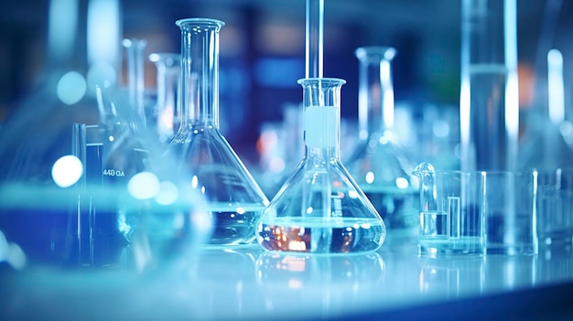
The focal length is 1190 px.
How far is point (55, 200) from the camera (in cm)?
78.0
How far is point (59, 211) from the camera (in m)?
0.784
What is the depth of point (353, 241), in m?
0.894
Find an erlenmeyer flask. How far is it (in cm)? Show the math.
Location: (210, 141)
Opposite edges: (186, 20), (235, 243)
Size in pixels = sqrt((235 - 186)**2 + (243 - 20)**2) = 228 px
Physical size ~ 18.0 cm
Depth = focal length * physical size / size in pixels = 1190 * 18.0 / 228 = 93.9 cm
